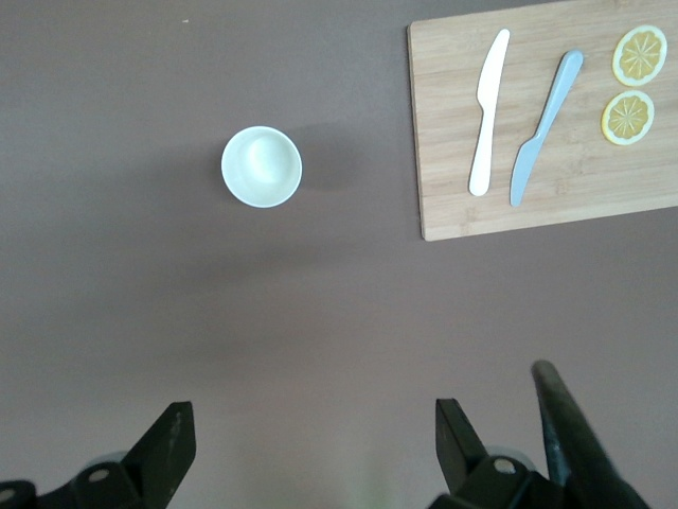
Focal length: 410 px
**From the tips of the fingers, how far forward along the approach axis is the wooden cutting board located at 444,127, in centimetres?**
30.5 centimetres.

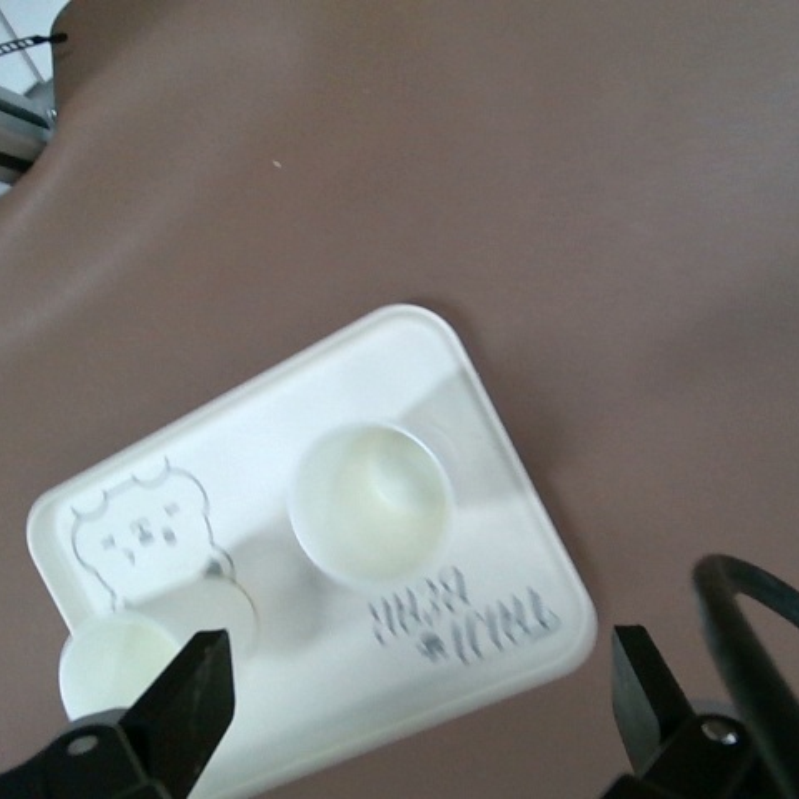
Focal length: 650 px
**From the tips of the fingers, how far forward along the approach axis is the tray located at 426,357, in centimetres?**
20.3 centimetres.

